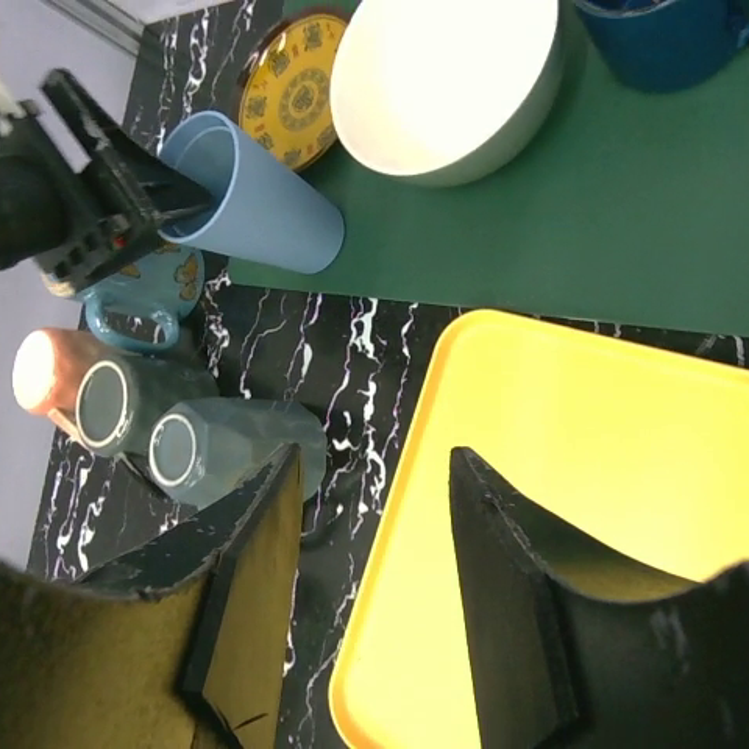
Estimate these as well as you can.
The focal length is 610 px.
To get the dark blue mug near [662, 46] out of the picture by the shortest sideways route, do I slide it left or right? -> Right.
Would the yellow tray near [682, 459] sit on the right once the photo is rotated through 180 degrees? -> No.
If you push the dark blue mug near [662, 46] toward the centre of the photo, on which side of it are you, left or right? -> Right.
